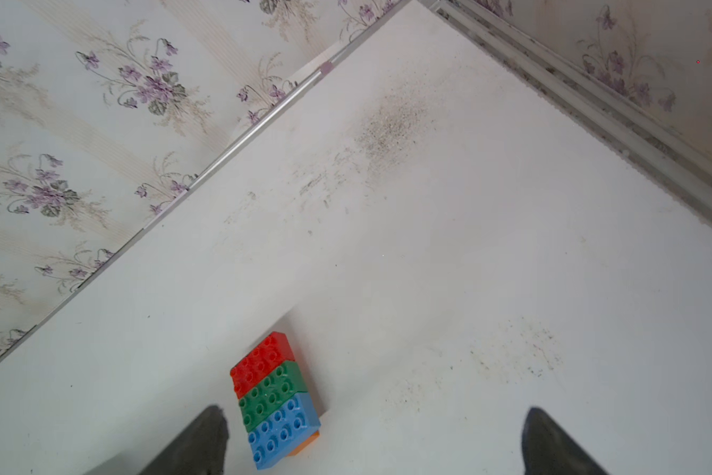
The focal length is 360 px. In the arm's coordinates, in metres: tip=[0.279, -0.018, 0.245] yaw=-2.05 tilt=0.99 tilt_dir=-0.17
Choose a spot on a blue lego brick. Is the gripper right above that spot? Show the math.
Blue lego brick: pixel (289, 425)
Where the gripper would land: (489, 418)
Error right in the picture ≈ -0.169 m
Error up in the picture ≈ -0.008 m
Picture right, in the arm's axes = (cos(yaw), sin(yaw)) = (cos(-2.05), sin(-2.05)) = (-0.461, -0.887)
Picture up, in the arm's axes = (-sin(yaw), cos(yaw)) = (0.887, -0.461)
Move = error right × picture right + error up × picture up = -0.169 × (-0.461, -0.887) + (-0.008) × (0.887, -0.461) = (0.071, 0.154) m
Target = tip + move = (0.279, -0.018) + (0.071, 0.154) = (0.350, 0.136) m
Length of the move = √(0.071² + 0.154²) = 0.170 m
Lined up (within 0.02 m)? 0.170 ≥ 0.02, so no
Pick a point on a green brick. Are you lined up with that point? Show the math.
Green brick: pixel (282, 383)
Where the gripper would land: (489, 418)
Error right in the picture ≈ -0.178 m
Error up in the picture ≈ 0.025 m
Picture right, in the arm's axes = (cos(yaw), sin(yaw)) = (cos(-2.05), sin(-2.05)) = (-0.461, -0.887)
Picture up, in the arm's axes = (-sin(yaw), cos(yaw)) = (0.887, -0.461)
Move = error right × picture right + error up × picture up = -0.178 × (-0.461, -0.887) + 0.025 × (0.887, -0.461) = (0.104, 0.146) m
Target = tip + move = (0.279, -0.018) + (0.104, 0.146) = (0.383, 0.128) m
Length of the move = √(0.104² + 0.146²) = 0.179 m
Lined up (within 0.02 m)? 0.179 ≥ 0.02, so no
